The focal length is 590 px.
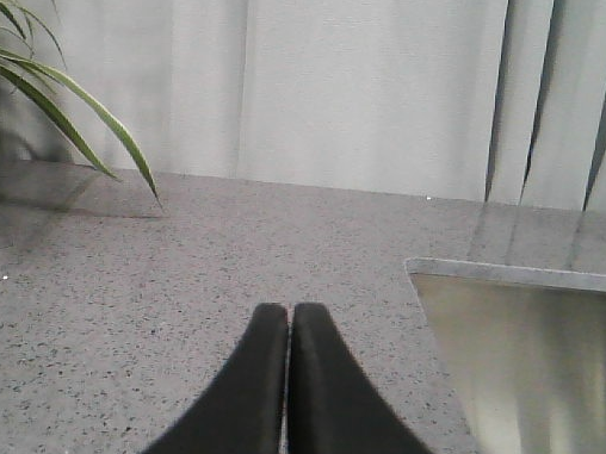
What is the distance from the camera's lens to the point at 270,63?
610 mm

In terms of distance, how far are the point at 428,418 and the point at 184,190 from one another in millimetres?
374

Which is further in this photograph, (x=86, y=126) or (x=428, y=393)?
(x=86, y=126)

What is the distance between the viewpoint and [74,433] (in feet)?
0.917

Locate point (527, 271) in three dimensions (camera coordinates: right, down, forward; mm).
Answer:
(189, 36, 516)

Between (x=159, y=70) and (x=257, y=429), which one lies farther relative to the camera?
(x=159, y=70)

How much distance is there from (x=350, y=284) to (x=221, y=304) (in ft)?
0.315

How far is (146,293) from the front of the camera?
405mm

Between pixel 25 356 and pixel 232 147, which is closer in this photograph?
pixel 25 356

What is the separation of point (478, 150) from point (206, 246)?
1.113ft

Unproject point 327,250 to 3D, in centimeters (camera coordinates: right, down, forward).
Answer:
(2.0, 1.9, 48.0)

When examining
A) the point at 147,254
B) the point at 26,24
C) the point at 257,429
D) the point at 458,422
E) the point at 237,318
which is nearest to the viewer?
the point at 257,429

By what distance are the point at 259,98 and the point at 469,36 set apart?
0.751 feet

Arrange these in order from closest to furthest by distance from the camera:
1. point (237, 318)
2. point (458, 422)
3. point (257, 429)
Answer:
point (257, 429), point (458, 422), point (237, 318)

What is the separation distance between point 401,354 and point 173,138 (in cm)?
38.5

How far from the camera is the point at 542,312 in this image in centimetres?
52.5

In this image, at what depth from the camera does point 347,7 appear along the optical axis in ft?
1.955

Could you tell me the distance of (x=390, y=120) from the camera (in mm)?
641

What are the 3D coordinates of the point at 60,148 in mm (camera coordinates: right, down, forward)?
(-276, -89, 645)

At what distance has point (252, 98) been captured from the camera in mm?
622

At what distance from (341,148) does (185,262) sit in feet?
0.867

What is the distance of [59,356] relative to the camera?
0.335 metres

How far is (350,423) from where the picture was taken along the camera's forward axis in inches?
2.83
